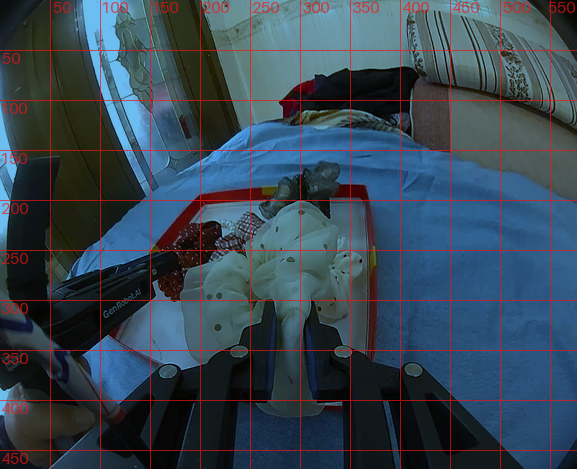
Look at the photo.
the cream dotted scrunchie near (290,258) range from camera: 12.0 centimetres
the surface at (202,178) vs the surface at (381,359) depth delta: 35.7 centimetres
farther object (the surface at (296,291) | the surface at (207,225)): the surface at (207,225)
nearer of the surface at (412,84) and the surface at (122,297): the surface at (122,297)
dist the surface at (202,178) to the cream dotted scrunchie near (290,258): 45.6 centimetres
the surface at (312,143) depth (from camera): 51.1 centimetres
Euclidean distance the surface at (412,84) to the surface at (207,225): 66.3 centimetres
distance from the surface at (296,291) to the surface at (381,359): 10.2 centimetres
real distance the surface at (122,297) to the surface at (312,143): 50.4 centimetres
